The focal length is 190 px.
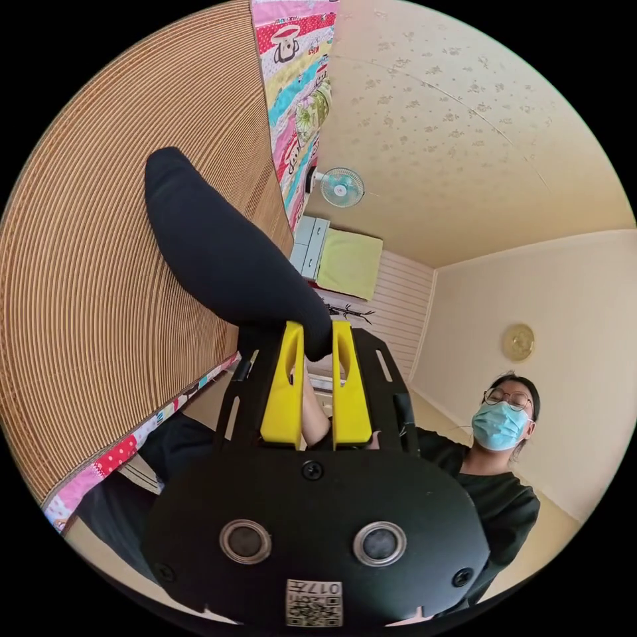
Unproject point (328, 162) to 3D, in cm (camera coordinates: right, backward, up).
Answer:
(6.5, -130.4, 147.0)

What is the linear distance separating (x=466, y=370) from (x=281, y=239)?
8.858 ft

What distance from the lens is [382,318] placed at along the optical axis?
3.08m

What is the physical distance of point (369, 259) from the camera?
8.660 feet

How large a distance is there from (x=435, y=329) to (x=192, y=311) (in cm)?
343.4

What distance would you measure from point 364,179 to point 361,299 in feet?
5.96

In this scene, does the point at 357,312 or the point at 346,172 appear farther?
the point at 357,312

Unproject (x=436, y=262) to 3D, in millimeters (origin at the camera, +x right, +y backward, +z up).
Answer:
(2029, -2808, 1115)

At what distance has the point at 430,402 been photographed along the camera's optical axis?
2570 millimetres

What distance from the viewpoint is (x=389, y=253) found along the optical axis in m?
2.98

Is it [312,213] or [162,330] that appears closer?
[162,330]

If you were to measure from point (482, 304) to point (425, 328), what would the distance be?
50.91 inches

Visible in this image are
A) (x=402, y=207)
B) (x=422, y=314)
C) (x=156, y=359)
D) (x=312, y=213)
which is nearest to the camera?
(x=156, y=359)

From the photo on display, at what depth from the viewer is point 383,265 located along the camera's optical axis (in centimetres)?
298.3

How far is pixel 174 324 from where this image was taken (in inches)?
12.87

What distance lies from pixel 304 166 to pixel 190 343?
1.33 m

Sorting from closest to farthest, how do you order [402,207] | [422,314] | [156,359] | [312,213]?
1. [156,359]
2. [402,207]
3. [312,213]
4. [422,314]

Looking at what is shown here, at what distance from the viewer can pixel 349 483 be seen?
4.3cm

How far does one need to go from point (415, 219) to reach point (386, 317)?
167.4cm

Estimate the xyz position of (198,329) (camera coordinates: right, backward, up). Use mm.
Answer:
(-329, -437, -9)

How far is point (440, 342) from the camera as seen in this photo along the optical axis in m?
2.71

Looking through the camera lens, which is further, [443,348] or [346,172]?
[443,348]

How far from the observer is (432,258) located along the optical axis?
271.5cm
